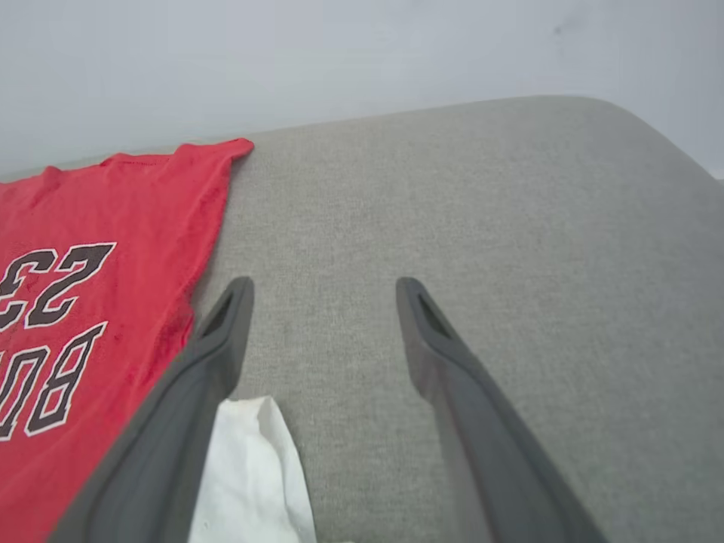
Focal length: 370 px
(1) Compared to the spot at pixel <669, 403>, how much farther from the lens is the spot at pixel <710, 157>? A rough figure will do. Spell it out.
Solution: Five hundred six millimetres
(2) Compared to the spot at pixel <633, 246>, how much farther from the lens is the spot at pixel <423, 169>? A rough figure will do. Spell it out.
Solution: Sixty-eight millimetres
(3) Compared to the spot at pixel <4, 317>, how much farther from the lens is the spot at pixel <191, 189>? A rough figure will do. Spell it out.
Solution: Ninety-four millimetres
